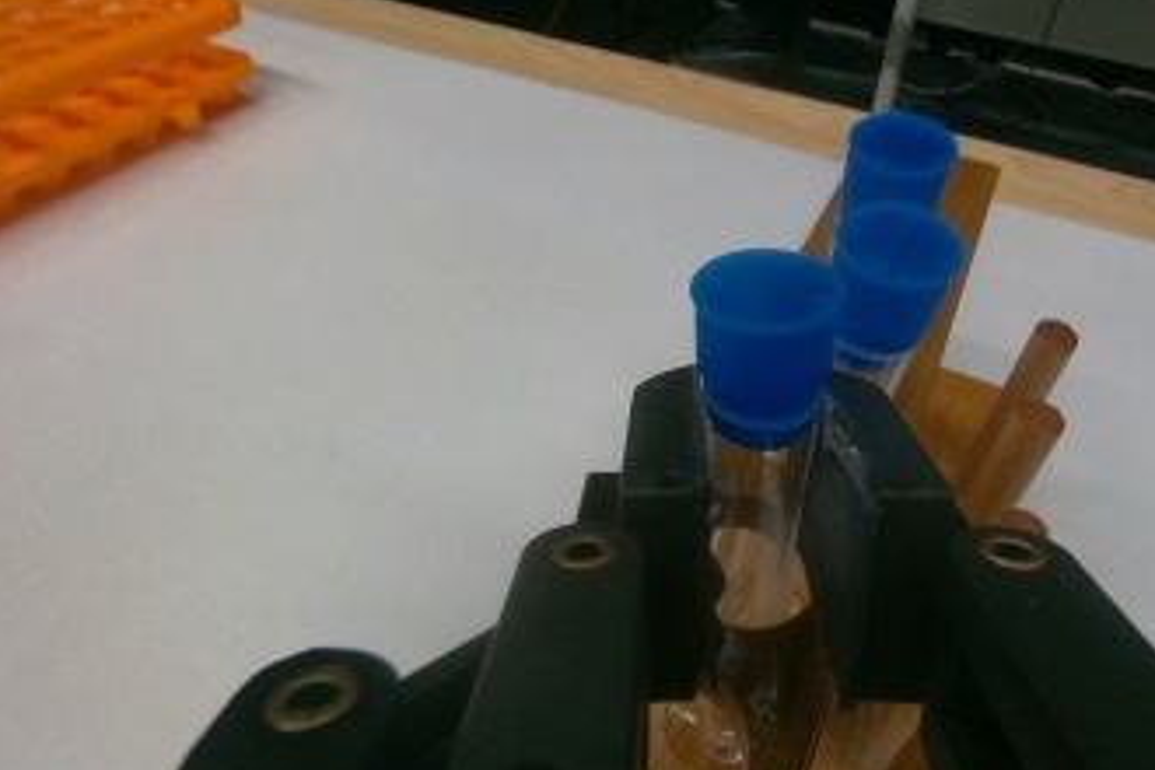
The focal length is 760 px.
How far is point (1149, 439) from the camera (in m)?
0.24
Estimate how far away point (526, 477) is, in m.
0.22
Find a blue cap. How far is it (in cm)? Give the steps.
Position in the image: (897, 246)
Edge pixels: (897, 204), (897, 355)
Size in pixels = 355 - 204 = 151 px
Real size ≈ 1.8 cm
Depth = focal length × real size / size in pixels = 760 × 1.8 / 151 = 9.1 cm
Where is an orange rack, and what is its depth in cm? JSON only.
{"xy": [82, 71], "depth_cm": 30.0}
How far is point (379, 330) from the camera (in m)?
0.27
